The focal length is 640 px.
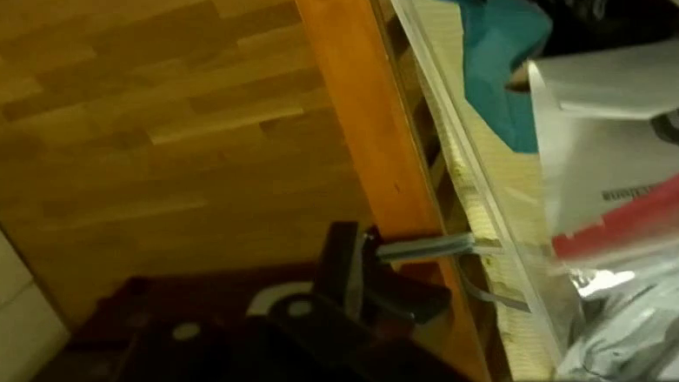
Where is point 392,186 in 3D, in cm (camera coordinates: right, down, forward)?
(5.1, -0.4, 60.0)

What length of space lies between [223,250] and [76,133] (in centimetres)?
55.9

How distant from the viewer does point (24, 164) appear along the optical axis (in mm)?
2191

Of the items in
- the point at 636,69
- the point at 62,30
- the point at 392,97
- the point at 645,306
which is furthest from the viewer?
the point at 62,30

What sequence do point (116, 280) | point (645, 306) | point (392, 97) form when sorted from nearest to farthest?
point (645, 306) → point (392, 97) → point (116, 280)

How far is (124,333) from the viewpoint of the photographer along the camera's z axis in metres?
2.065

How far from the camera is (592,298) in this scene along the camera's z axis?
419 millimetres

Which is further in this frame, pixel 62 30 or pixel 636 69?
pixel 62 30

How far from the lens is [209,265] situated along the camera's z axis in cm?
210.1

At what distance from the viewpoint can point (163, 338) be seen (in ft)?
0.366

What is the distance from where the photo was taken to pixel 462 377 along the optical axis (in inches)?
3.54

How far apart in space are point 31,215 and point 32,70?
0.576 meters

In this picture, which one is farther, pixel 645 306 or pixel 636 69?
pixel 645 306

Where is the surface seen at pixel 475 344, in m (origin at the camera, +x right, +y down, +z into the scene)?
(0.148, 0.166, 0.685)

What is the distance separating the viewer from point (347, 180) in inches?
67.84

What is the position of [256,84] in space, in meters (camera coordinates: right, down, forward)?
(-0.213, -0.277, 1.685)

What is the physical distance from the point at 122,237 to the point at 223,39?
866mm

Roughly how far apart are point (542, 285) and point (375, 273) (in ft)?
0.611

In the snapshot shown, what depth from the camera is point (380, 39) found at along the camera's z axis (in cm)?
52.3

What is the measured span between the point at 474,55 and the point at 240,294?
171.7 centimetres

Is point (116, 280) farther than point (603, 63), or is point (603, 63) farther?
point (116, 280)

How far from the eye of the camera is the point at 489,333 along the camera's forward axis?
2.331 ft

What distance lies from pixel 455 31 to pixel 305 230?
59.51 inches
